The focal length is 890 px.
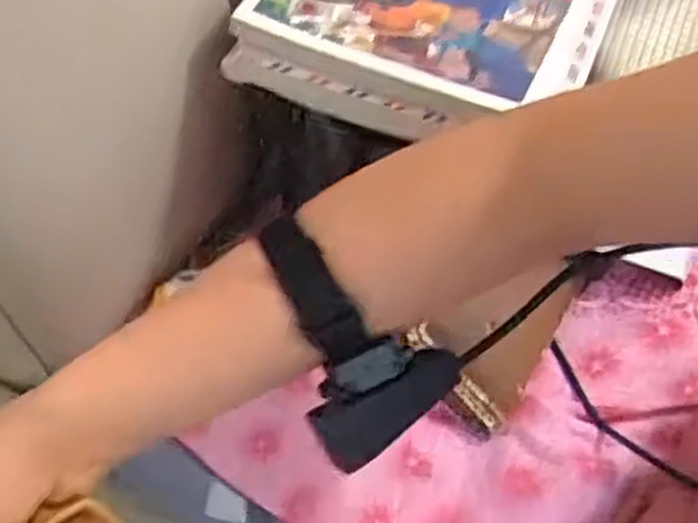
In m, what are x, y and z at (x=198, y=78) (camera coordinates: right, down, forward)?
(-0.087, -0.106, 0.507)

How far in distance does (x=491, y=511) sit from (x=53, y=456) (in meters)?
0.275

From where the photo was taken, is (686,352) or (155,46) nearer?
(155,46)

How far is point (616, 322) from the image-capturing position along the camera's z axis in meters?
0.643

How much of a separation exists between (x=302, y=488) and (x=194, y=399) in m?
0.157

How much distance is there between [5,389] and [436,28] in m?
0.384

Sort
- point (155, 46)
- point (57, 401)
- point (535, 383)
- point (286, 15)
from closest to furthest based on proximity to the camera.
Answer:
point (57, 401), point (286, 15), point (155, 46), point (535, 383)

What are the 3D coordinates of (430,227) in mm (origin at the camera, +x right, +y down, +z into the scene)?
(36, -15, 400)

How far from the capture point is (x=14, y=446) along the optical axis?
374mm

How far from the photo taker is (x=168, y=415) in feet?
1.310

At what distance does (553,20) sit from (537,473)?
272 millimetres

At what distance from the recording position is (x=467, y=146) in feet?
1.291

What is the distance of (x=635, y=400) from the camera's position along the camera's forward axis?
2.015 feet

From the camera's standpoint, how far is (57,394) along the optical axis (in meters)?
0.374

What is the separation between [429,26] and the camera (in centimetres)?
49.2

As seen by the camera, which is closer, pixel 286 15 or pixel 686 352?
pixel 286 15

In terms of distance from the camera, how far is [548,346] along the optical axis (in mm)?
624

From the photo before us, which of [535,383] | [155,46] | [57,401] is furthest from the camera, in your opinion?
[535,383]

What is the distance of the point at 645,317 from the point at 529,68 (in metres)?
0.248

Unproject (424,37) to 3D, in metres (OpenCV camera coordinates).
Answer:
(0.041, -0.122, 0.487)

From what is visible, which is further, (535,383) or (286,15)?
(535,383)

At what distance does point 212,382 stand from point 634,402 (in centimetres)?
33.2

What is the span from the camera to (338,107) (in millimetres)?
486
